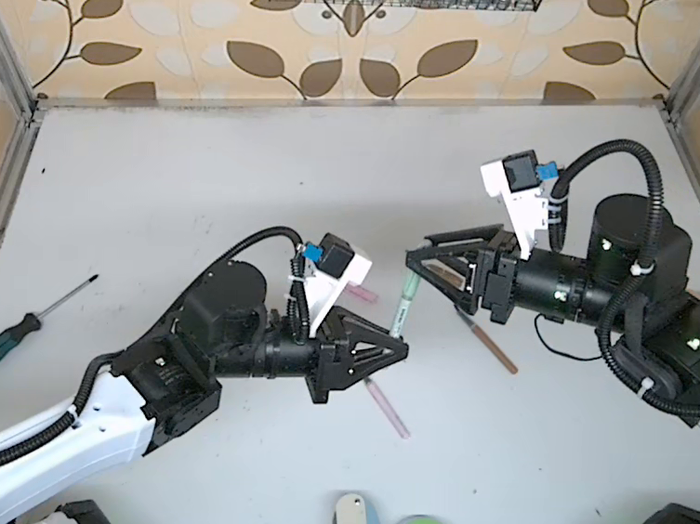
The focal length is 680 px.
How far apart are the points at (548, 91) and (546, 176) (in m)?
0.700
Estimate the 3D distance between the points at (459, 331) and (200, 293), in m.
0.500
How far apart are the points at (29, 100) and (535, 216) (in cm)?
97.1
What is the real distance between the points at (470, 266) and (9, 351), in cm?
66.2
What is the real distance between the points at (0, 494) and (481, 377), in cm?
62.8
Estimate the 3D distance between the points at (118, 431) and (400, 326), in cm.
28.2
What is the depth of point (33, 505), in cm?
49.5
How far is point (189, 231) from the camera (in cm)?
106.0
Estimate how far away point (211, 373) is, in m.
0.598
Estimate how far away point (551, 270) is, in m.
0.595
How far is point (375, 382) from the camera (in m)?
0.904
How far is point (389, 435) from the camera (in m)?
0.865
